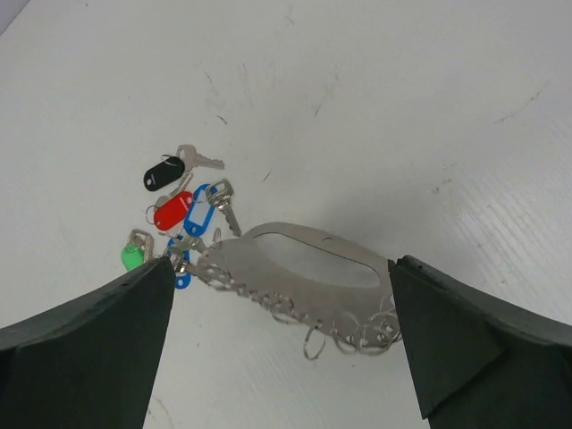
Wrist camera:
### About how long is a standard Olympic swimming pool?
A standard Olympic swimming pool is 50 metres long.

### Which one is closer to the lens, the spot at pixel column 381, row 294 or the keys at column 183, row 209, in this image?
spot at pixel column 381, row 294

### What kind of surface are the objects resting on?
They are resting on a plain, light grey or whitish flat surface with some scuff marks.

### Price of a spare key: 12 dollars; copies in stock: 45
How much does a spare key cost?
12 dollars

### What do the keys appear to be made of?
The keys appear to be made of metal.

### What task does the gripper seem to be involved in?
It seems to be handling or sorting keys with coloured tags near a rack with hooks.

